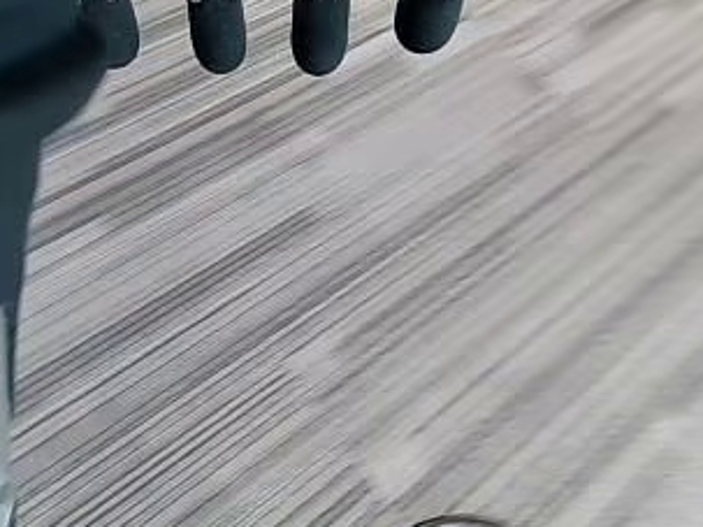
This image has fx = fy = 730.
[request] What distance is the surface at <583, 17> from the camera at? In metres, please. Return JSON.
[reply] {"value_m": 0.860}
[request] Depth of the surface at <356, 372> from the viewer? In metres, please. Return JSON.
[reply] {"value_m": 0.593}
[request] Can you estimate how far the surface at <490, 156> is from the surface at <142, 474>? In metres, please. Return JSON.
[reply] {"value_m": 0.439}
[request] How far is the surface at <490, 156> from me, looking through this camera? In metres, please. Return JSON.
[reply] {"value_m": 0.733}
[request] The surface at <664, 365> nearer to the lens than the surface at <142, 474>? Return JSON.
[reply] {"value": false}
